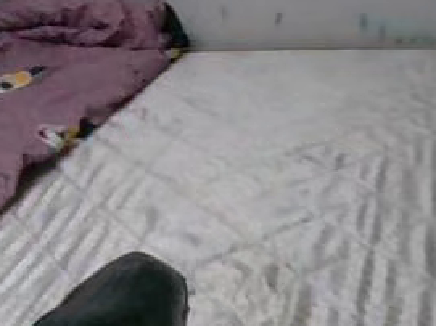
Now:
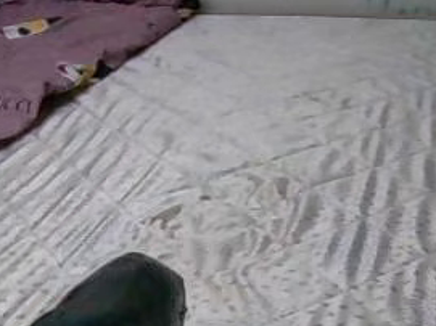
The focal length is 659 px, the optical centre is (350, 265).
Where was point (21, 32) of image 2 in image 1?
[3, 87]
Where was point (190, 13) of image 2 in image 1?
[179, 53]
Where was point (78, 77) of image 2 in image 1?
[59, 142]
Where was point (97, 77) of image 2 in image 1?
[80, 137]
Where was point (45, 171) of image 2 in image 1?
[22, 262]
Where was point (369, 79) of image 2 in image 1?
[365, 128]
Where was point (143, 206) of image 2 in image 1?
hidden
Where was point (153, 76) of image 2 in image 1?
[139, 132]
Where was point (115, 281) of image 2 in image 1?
on the gripper
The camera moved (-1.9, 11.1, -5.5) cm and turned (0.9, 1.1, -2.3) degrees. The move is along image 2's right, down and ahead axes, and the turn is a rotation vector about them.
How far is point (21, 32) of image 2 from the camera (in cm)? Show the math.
In image 1: (3, 87)
Lens distortion: small
Without the rotation = (3, 87) rotated by (-0.9, -1.1, 2.3) degrees = (-4, 82)
Parallax in y = 82 - 32 = 50 px
Pixels from centre = 82 - 265 = -183 px
Depth = (focal length · move down - pixels from centre · move ahead) / parallax = (659 · 11.1 - (-183) · (-5.5)) / 50 = (7314.9 - 1006.5) / 50 = 6308.4 / 50 = 126.2 cm
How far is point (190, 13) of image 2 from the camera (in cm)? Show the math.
In image 1: (179, 53)
Lens distortion: small
Without the rotation = (179, 53) rotated by (-0.9, -1.1, 2.3) degrees = (175, 56)
Parallax in y = 56 - 13 = 43 px
Pixels from centre = 56 - 265 = -209 px
Depth = (focal length · move down - pixels from centre · move ahead) / parallax = (659 · 11.1 - (-209) · (-5.5)) / 43 = (7314.9 - 1149.5) / 43 = 6165.4 / 43 = 143.4 cm
